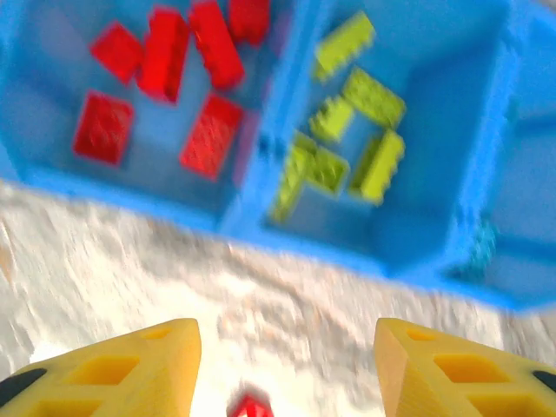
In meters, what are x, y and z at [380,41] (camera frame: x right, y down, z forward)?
(0.097, -0.165, 0.332)

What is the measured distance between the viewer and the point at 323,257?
0.282m

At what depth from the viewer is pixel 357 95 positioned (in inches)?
12.81

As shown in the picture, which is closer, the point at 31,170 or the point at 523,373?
the point at 523,373

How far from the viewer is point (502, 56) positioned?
0.817ft

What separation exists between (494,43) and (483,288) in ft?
0.720

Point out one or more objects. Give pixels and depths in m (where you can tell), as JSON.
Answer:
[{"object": "lone red lego", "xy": [250, 406]}, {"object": "green legos", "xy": [335, 119], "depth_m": 0.298}, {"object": "red legos", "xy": [156, 78], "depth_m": 0.259}]

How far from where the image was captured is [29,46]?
0.601 feet

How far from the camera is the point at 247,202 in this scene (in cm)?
20.7

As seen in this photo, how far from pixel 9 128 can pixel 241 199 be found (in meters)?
0.134

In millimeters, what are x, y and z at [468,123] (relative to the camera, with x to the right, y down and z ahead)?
(142, -65, 257)

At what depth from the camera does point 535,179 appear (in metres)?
0.355

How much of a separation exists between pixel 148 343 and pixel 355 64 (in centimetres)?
32.6

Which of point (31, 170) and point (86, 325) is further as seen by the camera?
point (86, 325)

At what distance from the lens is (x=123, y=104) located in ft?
0.854

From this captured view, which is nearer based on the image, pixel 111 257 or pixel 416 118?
pixel 111 257

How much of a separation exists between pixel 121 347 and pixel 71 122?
253 mm

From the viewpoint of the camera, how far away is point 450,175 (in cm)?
26.0
